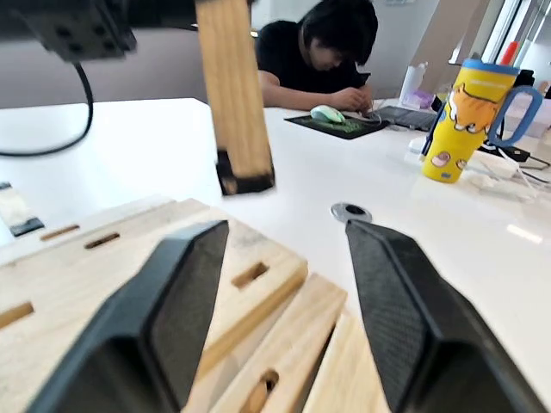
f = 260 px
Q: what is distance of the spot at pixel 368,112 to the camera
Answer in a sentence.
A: The distance between the lens and the spot at pixel 368,112 is 99.3 centimeters.
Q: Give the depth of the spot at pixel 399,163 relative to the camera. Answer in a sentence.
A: The spot at pixel 399,163 has a depth from the camera of 57.0 centimeters.
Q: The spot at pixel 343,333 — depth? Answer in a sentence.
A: The spot at pixel 343,333 appears at a camera distance of 18.5 centimeters.
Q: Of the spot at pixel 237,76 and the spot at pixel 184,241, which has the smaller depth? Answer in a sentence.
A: Comparing how far the spot at pixel 237,76 and the spot at pixel 184,241 are from the camera, the nearer is the spot at pixel 184,241.
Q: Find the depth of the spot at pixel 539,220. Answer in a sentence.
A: The spot at pixel 539,220 appears at a camera distance of 40.6 centimeters.
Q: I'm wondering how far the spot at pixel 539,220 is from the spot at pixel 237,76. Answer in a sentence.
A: The actual distance between the spot at pixel 237,76 and the spot at pixel 539,220 is close to 51.9 centimeters.
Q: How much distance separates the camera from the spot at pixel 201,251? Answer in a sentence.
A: The spot at pixel 201,251 is at a depth of 7.7 centimeters.
